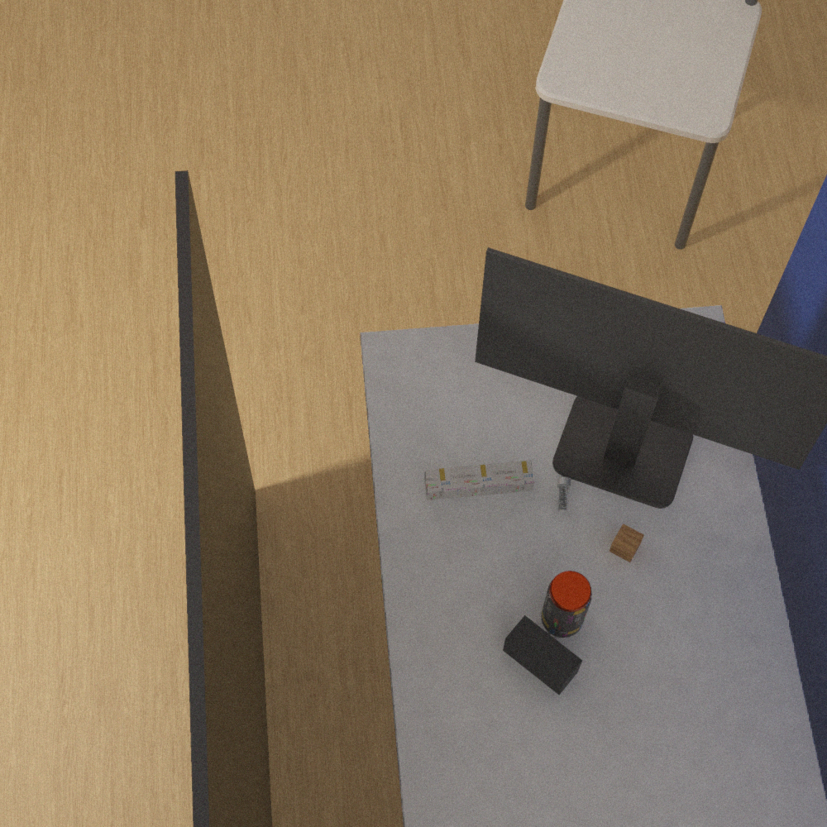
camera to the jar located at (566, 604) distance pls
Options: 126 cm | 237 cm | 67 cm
237 cm

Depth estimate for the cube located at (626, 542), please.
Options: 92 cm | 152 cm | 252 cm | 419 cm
252 cm

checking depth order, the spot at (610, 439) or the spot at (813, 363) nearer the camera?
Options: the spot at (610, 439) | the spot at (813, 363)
the spot at (813, 363)

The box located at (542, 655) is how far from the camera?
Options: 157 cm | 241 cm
241 cm

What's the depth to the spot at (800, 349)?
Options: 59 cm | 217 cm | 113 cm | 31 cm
217 cm

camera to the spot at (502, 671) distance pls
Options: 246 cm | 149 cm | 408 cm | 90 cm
246 cm

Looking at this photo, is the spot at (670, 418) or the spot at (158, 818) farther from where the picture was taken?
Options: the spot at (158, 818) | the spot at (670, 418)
the spot at (158, 818)

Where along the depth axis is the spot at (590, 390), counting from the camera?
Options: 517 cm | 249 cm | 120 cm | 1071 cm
249 cm

